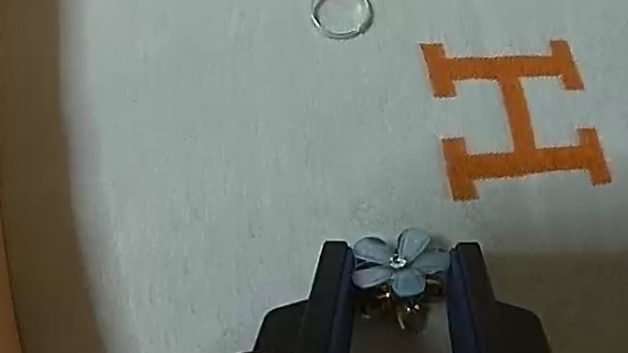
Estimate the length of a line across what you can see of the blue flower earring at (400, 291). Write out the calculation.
Physical span ~ 2.1 cm
Endpoints: (399, 325), (402, 231)
Apparent span = sqrt((402 - 399)**2 + (325 - 231)**2) = 94 px
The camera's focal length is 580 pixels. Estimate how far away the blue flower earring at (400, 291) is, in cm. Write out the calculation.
Distance from the camera = focal length * physical span / apparent span = 580 * 2.1 / 94 = 13.0 cm
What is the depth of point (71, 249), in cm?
12.0
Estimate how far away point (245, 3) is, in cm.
15.6
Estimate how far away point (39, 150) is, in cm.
12.9
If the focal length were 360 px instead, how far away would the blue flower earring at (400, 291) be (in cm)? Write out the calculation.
Distance from the camera = focal length * physical span / apparent span = 360 * 2.1 / 94 = 8.0 cm
